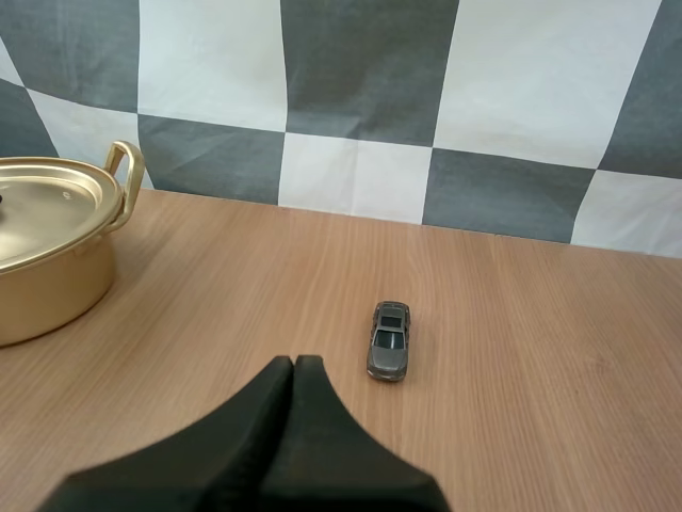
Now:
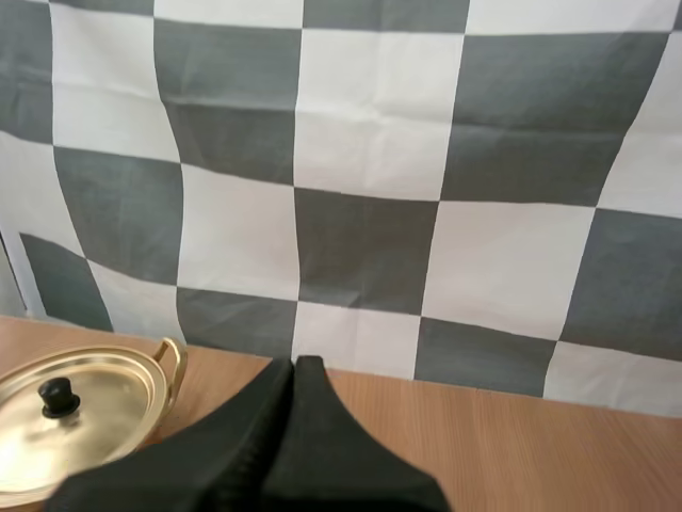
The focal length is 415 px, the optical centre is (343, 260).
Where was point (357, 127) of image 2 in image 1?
out of view
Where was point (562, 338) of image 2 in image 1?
[602, 166]
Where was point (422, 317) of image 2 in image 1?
[434, 148]
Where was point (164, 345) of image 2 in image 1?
[117, 151]
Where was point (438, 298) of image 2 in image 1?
[454, 122]
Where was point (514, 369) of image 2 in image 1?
[539, 210]
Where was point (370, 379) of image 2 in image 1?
[371, 222]
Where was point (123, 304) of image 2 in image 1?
[77, 148]
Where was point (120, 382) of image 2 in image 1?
[61, 191]
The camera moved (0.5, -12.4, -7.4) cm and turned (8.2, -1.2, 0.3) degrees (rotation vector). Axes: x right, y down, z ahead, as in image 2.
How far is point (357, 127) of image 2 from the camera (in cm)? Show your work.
In image 1: out of view, so can't triangulate
Depth ≈ 41.4 cm
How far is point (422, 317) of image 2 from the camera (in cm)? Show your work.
In image 1: (434, 148)
Lens distortion: small
Without the rotation = (434, 148) rotated by (-8.2, 1.2, -0.3) degrees = (440, 209)
Shift in y = 209 - 317 = -108 px
Pixels from centre = 209 - 260 = -51 px
Depth = (focal length * move down - pixels from centre * move ahead) / shift = (415 * (-12.4) - (-51) * (-7.4)) / (-108) = (-5146 - 377.4) / (-108) = -5523.4 / (-108) = 51.1 cm
